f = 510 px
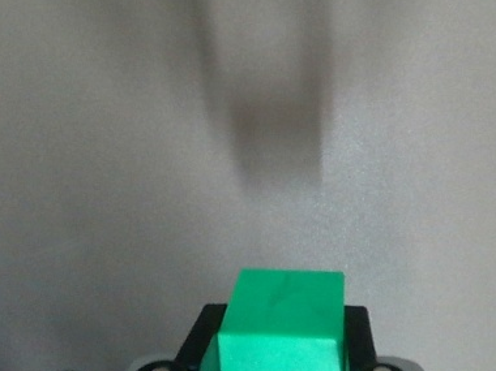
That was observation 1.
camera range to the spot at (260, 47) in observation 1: 211mm
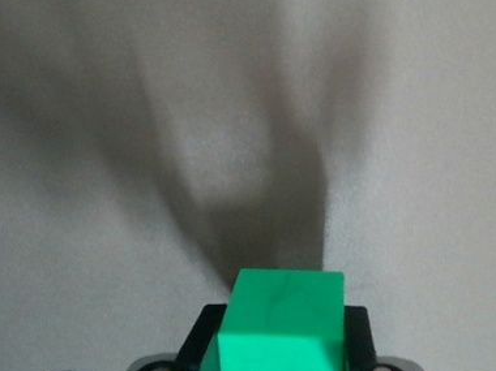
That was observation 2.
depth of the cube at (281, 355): 136mm
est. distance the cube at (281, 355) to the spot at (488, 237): 101mm
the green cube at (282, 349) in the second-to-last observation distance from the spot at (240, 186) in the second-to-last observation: 115mm
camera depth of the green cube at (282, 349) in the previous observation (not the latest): 136mm
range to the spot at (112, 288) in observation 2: 193mm
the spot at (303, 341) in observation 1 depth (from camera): 134mm
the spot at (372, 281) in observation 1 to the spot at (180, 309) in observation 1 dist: 104mm
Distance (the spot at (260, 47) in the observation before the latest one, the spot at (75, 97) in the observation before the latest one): 85mm
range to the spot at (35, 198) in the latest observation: 176mm
